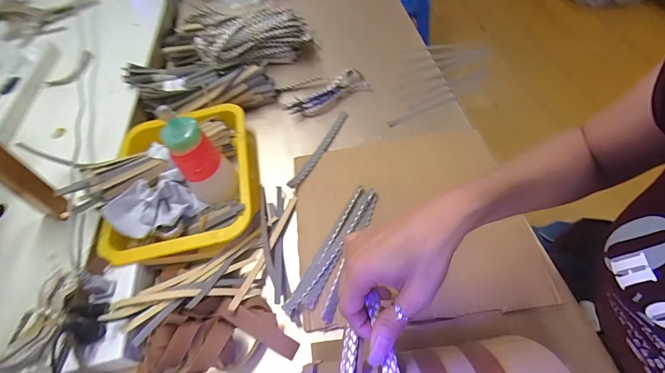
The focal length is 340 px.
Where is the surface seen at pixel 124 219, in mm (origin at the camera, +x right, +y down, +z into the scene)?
(-262, 41, 427)

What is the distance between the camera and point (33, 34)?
31.66 inches

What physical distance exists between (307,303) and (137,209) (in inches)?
9.72

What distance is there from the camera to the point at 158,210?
1.432 feet

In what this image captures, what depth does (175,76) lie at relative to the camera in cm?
63.0

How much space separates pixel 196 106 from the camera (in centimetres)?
57.4

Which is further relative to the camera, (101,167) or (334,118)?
(334,118)

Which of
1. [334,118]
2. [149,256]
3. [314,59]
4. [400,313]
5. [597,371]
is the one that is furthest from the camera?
[314,59]

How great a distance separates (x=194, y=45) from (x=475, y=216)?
65.4 cm

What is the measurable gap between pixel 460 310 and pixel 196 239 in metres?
0.320

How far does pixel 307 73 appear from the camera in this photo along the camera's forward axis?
2.187ft

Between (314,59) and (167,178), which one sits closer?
(167,178)

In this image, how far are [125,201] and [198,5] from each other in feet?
2.134

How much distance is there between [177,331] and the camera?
1.176ft

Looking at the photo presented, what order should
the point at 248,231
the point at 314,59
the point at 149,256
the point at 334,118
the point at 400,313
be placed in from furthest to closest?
the point at 314,59, the point at 334,118, the point at 248,231, the point at 149,256, the point at 400,313

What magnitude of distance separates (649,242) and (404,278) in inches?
6.08

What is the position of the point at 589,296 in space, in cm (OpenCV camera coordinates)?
(28.0, 12.1, 37.1)

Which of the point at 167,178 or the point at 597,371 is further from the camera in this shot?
the point at 167,178

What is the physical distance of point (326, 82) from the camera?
62.0cm

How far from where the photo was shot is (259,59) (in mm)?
667

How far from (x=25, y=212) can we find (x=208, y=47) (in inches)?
15.00

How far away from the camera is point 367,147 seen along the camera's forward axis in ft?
1.712

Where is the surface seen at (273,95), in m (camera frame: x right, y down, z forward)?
(-0.105, -0.162, 0.604)
